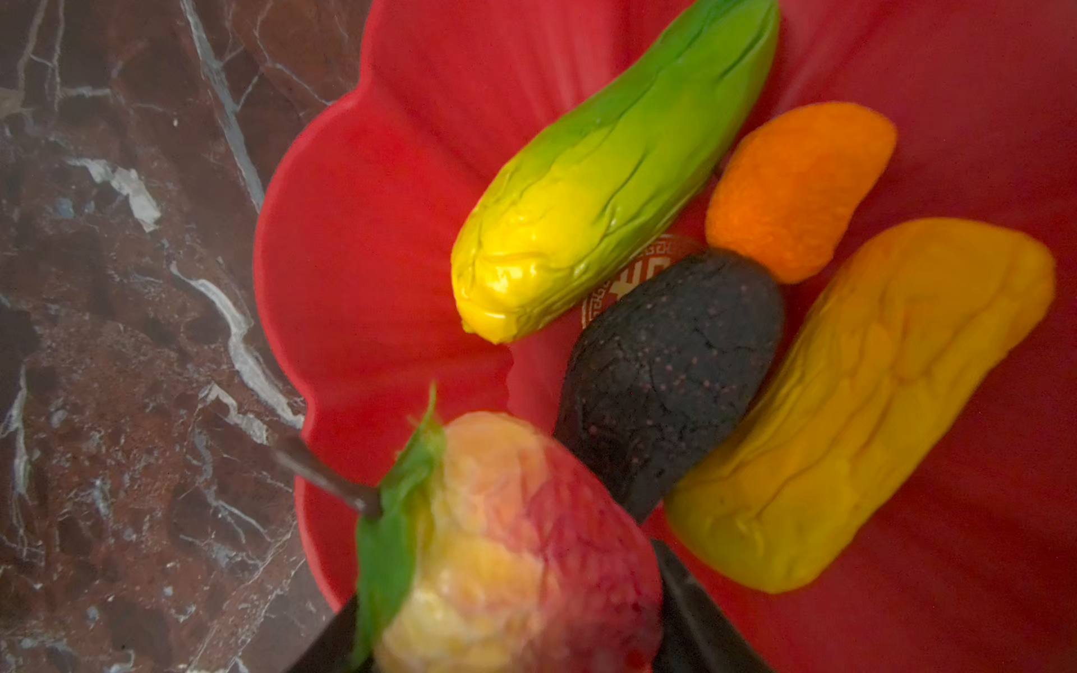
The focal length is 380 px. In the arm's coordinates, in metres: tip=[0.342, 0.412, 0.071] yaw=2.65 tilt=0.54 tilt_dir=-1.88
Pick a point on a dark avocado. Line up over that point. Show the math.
Dark avocado: pixel (671, 379)
Where the gripper would land: (520, 555)
Offset right in the image ≈ 0.039 m
Offset up in the image ≈ 0.040 m
Image right, in the arm's axes = (cos(yaw), sin(yaw)) = (cos(2.65), sin(2.65)) = (-0.882, 0.472)
Image up, in the arm's axes = (-sin(yaw), cos(yaw)) = (-0.472, -0.882)
Move = offset right · image right + offset up · image up = 0.039 · (-0.882, 0.472) + 0.040 · (-0.472, -0.882) = (-0.053, -0.017) m
New position = tip + move = (0.342, 0.412) + (-0.053, -0.017) = (0.289, 0.395) m
Length of the move = √((-0.053)² + (-0.017)²) = 0.056 m
Lined up before moving (within 0.02 m)? 0.056 ≥ 0.02, so no
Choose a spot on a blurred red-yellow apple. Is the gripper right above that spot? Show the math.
Blurred red-yellow apple: pixel (512, 554)
Where the gripper would land: (520, 555)
Offset right in the image ≈ 0.003 m
Offset up in the image ≈ 0.016 m
Image right, in the arm's axes = (cos(yaw), sin(yaw)) = (cos(2.65), sin(2.65)) = (-0.882, 0.472)
Image up, in the arm's axes = (-sin(yaw), cos(yaw)) = (-0.472, -0.882)
Move = offset right · image right + offset up · image up = 0.003 · (-0.882, 0.472) + 0.016 · (-0.472, -0.882) = (-0.010, -0.013) m
New position = tip + move = (0.342, 0.412) + (-0.010, -0.013) = (0.332, 0.399) m
Length of the move = √((-0.010)² + (-0.013)²) = 0.016 m
Lined up (within 0.02 m)? 0.016 < 0.02, so yes
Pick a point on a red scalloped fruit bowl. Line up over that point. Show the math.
Red scalloped fruit bowl: pixel (360, 233)
Where the gripper would land: (520, 555)
Offset right in the image ≈ -0.054 m
Offset up in the image ≈ 0.084 m
Image right, in the arm's axes = (cos(yaw), sin(yaw)) = (cos(2.65), sin(2.65)) = (-0.882, 0.472)
Image up, in the arm's axes = (-sin(yaw), cos(yaw)) = (-0.472, -0.882)
Move = offset right · image right + offset up · image up = -0.054 · (-0.882, 0.472) + 0.084 · (-0.472, -0.882) = (0.008, -0.100) m
New position = tip + move = (0.342, 0.412) + (0.008, -0.100) = (0.350, 0.312) m
Length of the move = √(0.008² + (-0.100)²) = 0.100 m
Lined up before moving (within 0.02 m)? 0.100 ≥ 0.02, so no
